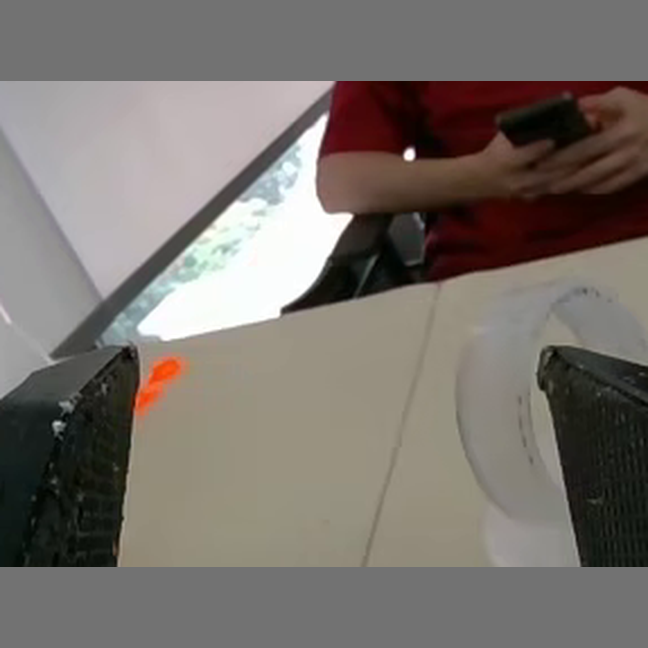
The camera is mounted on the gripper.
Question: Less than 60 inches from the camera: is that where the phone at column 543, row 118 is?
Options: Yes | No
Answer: Yes

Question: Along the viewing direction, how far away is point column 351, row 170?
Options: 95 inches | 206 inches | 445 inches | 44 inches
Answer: 44 inches

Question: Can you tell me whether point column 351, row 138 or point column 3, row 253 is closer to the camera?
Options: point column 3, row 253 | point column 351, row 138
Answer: point column 3, row 253

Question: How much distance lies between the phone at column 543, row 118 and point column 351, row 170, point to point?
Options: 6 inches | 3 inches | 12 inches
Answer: 12 inches

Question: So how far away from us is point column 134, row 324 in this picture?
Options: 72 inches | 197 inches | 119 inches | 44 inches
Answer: 44 inches

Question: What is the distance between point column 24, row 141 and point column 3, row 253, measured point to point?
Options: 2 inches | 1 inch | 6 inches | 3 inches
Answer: 6 inches

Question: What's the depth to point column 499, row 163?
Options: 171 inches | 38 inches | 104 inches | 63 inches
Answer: 38 inches

